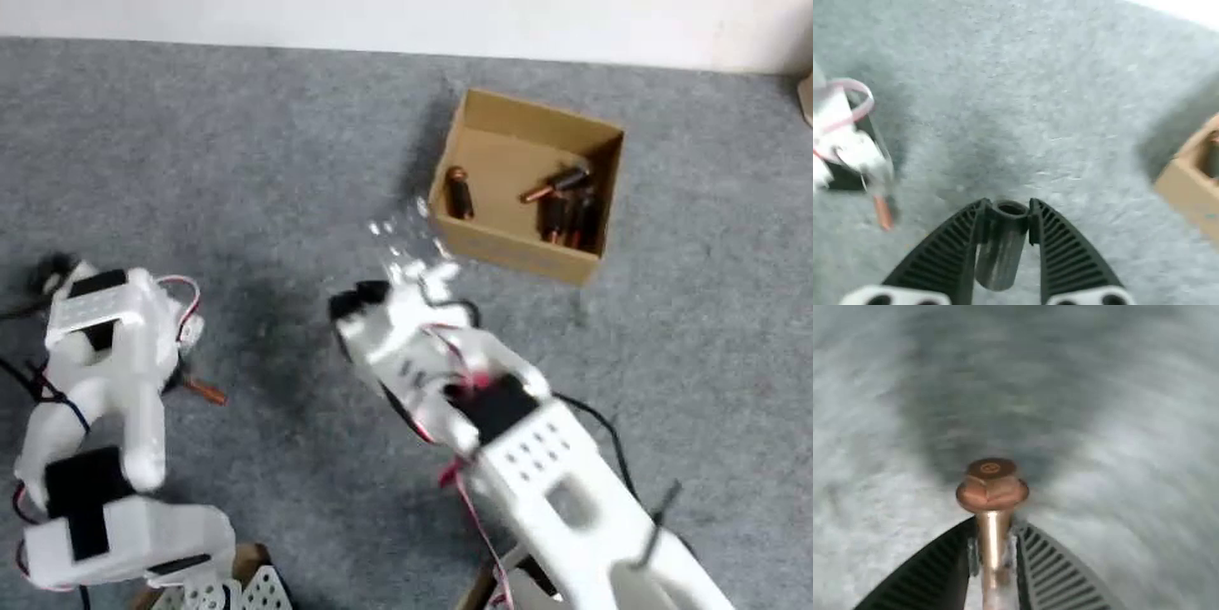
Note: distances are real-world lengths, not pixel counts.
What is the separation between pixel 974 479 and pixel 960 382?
3.1cm

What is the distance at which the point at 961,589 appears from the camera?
10.8 centimetres

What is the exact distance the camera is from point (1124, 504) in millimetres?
133

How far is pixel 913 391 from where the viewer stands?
11.5 cm

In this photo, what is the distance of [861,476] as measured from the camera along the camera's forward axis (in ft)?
0.406

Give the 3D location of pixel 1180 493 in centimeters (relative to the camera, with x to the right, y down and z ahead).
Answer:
(5.7, 1.3, 13.3)

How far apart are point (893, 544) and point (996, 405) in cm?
6.3

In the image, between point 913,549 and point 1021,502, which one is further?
point 913,549

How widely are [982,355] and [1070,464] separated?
0.045 metres

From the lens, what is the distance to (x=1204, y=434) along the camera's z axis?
12.6cm

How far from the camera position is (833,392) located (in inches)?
4.49

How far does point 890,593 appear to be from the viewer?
0.088m

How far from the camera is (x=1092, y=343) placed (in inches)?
4.47

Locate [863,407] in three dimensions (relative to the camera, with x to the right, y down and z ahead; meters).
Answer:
(-0.047, -0.016, 0.116)

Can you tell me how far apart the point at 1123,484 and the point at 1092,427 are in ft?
0.078

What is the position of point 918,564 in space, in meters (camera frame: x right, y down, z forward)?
(-0.027, 0.029, 0.100)

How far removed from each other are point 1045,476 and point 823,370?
0.077 meters

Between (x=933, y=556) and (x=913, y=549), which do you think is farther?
(x=913, y=549)

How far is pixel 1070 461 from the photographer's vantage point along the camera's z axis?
0.126 metres

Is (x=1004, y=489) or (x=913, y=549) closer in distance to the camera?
(x=1004, y=489)

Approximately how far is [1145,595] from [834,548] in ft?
0.391
